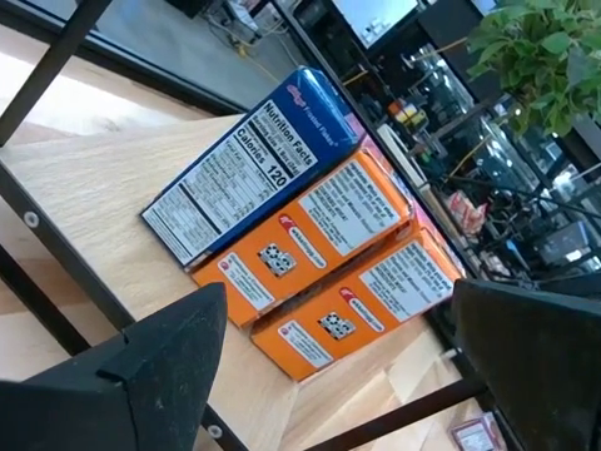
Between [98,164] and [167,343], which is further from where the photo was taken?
[98,164]

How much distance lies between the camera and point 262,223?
0.654 ft

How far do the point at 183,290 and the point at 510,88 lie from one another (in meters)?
0.430

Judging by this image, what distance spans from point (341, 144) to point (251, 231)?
0.210 feet

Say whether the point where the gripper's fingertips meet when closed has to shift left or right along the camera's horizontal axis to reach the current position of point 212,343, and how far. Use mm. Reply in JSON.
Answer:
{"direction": "left", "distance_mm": 31}

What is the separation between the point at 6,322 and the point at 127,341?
0.550 feet

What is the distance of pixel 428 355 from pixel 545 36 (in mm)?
471

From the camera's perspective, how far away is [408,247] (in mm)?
189

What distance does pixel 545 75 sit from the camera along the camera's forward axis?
0.434 metres

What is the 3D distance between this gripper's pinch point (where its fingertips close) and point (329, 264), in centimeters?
9.0

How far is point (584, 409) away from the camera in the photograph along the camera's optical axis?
2.44 inches

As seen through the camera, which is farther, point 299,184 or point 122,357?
point 299,184

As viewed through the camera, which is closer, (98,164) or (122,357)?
(122,357)

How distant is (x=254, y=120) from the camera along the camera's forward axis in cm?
17.9

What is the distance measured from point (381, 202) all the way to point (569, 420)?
122mm

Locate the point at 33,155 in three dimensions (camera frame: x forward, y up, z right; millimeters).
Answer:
(194, 33, -129)

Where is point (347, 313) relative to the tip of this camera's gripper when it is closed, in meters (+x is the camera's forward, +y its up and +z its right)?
(0.104, -0.027, 0.014)

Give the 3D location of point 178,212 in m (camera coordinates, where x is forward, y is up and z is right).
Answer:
(0.209, 0.007, -0.063)

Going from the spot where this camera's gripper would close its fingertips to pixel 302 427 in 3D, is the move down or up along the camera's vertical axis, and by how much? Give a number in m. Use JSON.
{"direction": "down", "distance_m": 0.151}

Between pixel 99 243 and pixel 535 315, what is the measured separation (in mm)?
184

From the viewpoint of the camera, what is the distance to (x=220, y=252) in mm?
215

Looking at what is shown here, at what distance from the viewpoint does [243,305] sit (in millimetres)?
225

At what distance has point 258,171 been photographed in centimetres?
18.8

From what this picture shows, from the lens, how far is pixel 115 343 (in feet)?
0.235

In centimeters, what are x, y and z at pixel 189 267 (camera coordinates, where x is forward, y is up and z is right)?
(22.3, -2.3, -6.1)
